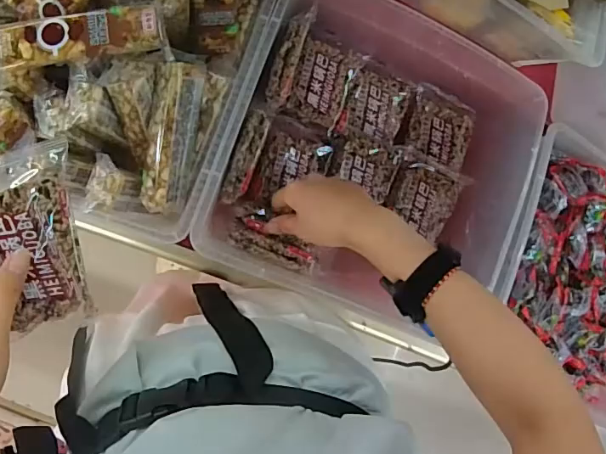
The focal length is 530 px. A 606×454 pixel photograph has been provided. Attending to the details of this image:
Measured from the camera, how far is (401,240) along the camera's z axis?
40.5 centimetres

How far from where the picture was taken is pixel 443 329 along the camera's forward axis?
14.57 inches

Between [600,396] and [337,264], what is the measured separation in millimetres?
418

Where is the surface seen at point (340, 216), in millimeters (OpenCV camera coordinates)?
(30, -9, 426)

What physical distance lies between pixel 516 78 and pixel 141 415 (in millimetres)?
484

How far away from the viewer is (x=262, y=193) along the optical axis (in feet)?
1.857

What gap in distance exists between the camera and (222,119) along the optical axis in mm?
450

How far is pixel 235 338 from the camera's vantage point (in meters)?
0.392

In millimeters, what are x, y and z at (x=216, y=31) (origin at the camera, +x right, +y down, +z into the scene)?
(-73, -186, 464)

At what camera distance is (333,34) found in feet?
1.881

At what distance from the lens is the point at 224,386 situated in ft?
1.132

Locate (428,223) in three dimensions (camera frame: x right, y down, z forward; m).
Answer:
(0.144, -0.007, 0.593)

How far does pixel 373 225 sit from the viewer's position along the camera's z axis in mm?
411

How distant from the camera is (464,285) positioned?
363 millimetres
